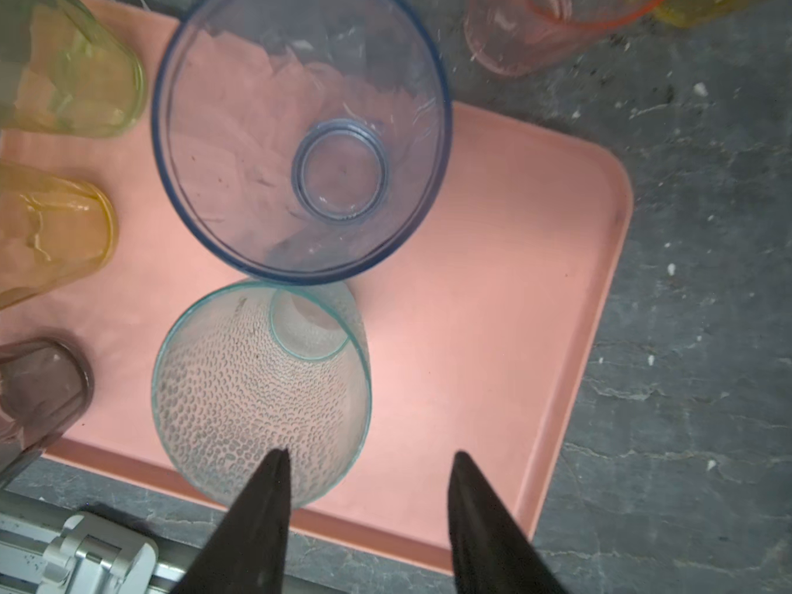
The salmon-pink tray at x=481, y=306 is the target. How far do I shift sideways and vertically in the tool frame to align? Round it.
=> Right: 0.07 m / down: 0.06 m.
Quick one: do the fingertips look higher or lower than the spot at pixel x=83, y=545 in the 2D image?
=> Higher.
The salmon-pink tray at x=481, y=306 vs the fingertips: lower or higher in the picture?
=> Higher.
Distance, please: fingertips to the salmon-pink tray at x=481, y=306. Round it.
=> 0.17 m.
